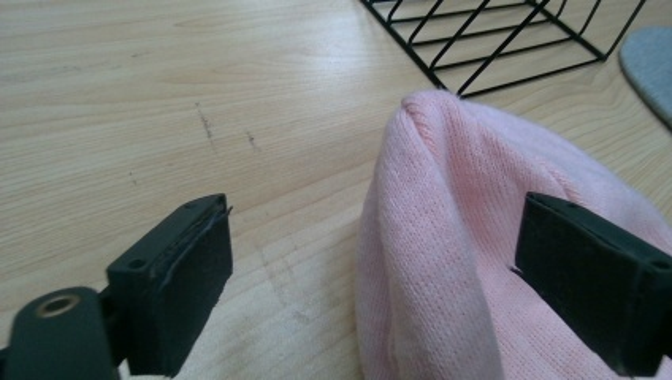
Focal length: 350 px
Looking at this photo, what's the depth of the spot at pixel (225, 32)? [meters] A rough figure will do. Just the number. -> 0.25
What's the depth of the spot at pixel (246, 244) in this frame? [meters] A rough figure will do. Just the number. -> 0.16
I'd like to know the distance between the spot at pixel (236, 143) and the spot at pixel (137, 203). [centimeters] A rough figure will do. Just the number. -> 6
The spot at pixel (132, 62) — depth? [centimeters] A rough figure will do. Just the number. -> 22
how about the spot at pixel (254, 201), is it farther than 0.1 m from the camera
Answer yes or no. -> Yes
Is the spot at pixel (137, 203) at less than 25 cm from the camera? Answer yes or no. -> Yes
